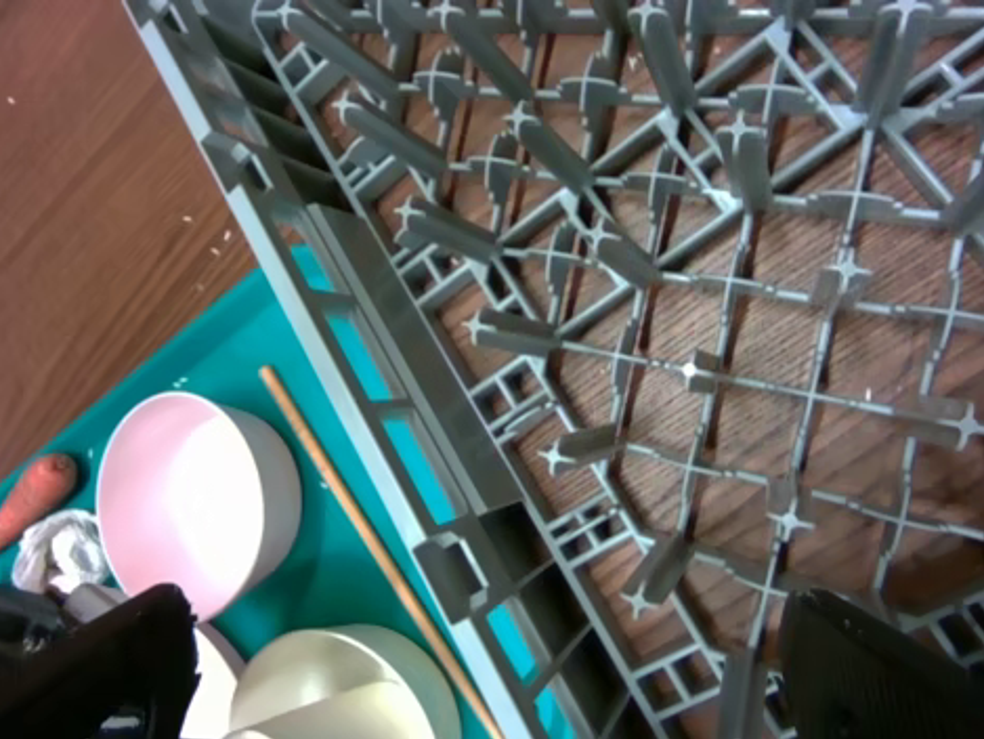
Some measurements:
[request] Mirror this picture across its vertical midline: is the teal tray @ (328,588) now right or left of centre?
[reply] Right.
[request] If the gripper and the chopstick @ (305,433) were listed in the camera's left-to-right order, would the chopstick @ (305,433) come last?
[reply] No.
